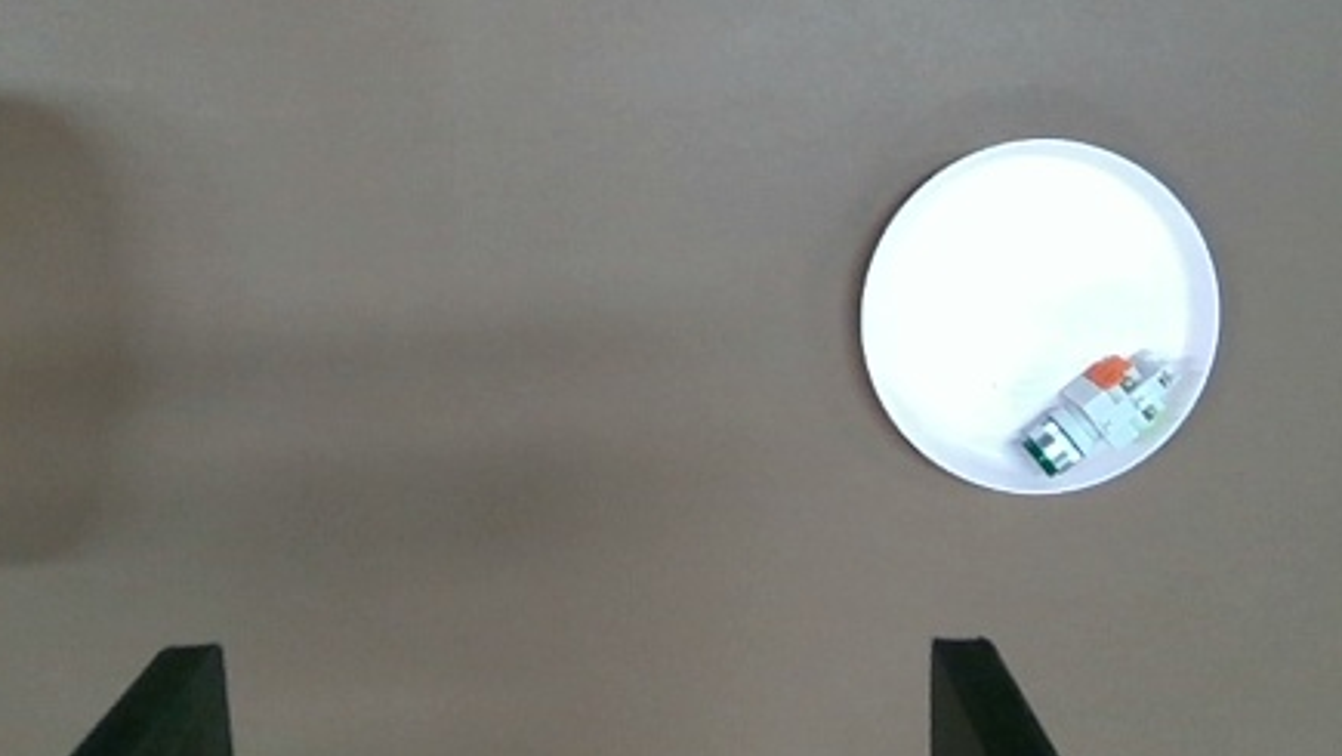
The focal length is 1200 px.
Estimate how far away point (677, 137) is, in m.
0.629
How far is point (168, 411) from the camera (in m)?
0.643
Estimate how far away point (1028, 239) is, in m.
0.626
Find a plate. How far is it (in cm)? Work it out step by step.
Position in the image: (1038, 257)
Opposite edges: (862, 316), (1217, 316)
Span in pixels = 1217 - 862 = 355 px
Physical span ≈ 18.5 cm
Depth = focal length * physical span / span in pixels = 1200 * 18.5 / 355 = 62.5 cm
